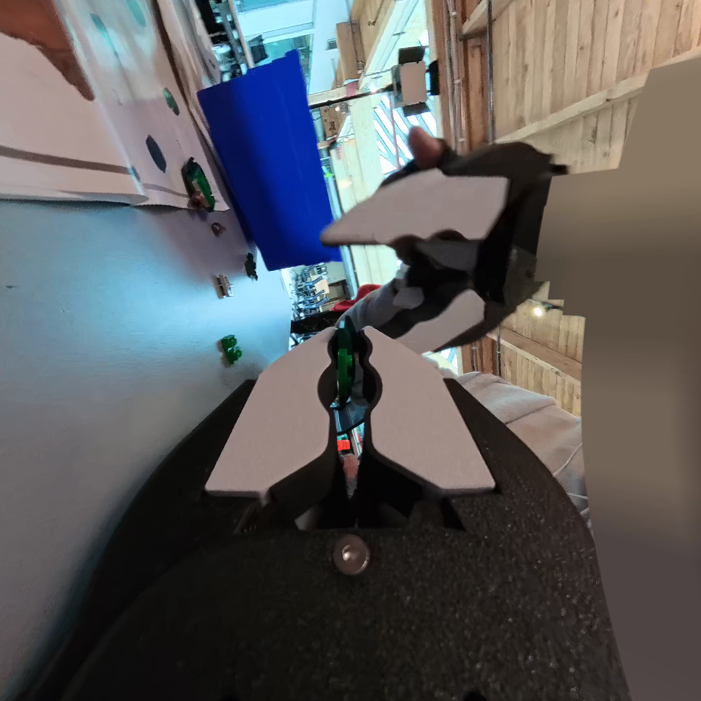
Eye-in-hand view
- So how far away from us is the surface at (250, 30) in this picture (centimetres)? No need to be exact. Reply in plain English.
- In this image, the depth of the surface at (250, 30) is roughly 443 centimeters.
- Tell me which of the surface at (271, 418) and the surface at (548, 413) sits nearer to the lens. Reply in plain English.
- The nearer to the camera, of the surface at (271, 418) and the surface at (548, 413), is the surface at (271, 418).
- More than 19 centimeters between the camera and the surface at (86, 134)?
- No.
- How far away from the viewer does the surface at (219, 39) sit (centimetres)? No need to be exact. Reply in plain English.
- The camera sees the surface at (219, 39) at a depth of 289 centimeters.
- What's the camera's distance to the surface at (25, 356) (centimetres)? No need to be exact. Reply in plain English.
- Looking through the camera, the surface at (25, 356) is about 6 centimeters away.
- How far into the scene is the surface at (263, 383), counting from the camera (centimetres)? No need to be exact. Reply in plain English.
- The camera sees the surface at (263, 383) at a depth of 9 centimeters.
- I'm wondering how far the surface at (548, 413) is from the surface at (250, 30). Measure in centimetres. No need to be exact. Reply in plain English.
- The segment joining the surface at (250, 30) and the surface at (548, 413) has a length of 662 centimeters.
